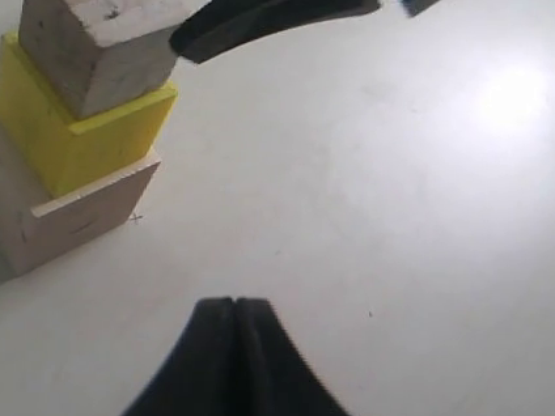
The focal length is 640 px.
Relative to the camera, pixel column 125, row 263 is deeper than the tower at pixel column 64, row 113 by 12.7 cm.
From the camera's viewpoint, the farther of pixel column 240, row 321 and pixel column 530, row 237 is pixel column 530, row 237.
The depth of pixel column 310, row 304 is 44.4 cm.
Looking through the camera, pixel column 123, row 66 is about 25.7 cm away.
